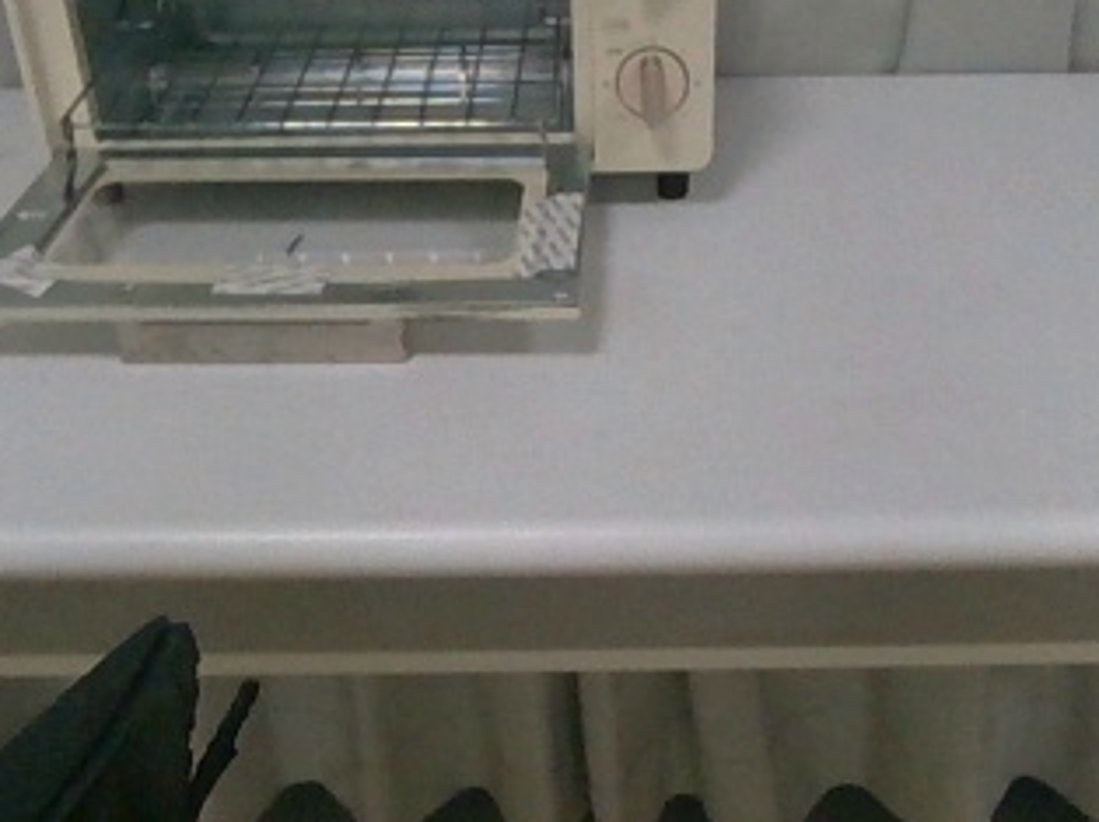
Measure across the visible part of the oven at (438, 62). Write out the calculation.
Physical span ~ 35.4 cm
Edges: (19, 62), (712, 62)
Span in the image = 712 - 19 = 693 px
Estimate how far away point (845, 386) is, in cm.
60.0
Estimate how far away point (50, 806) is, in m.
0.080
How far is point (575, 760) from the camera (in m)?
1.142
